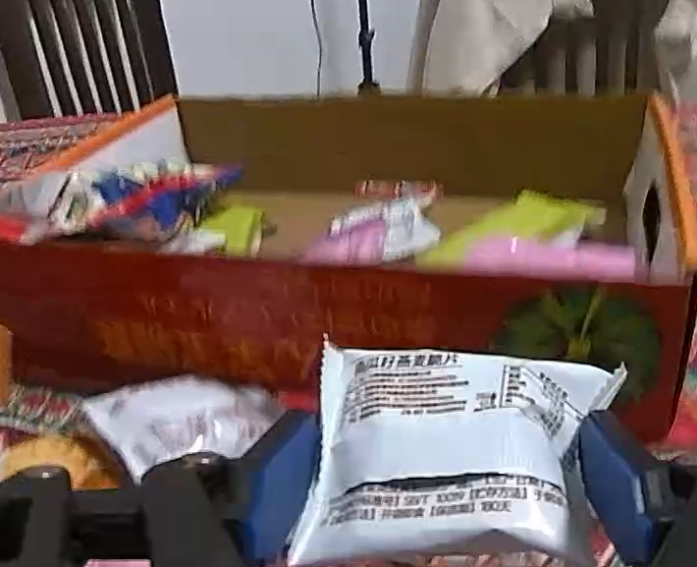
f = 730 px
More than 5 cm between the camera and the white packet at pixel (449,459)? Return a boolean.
true

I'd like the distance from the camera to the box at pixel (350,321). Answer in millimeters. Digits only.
257

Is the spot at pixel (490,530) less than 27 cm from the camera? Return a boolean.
true

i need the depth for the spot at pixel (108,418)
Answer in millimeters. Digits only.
250

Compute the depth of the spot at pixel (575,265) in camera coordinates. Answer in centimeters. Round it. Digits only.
27

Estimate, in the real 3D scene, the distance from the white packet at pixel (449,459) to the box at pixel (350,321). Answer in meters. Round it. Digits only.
0.14

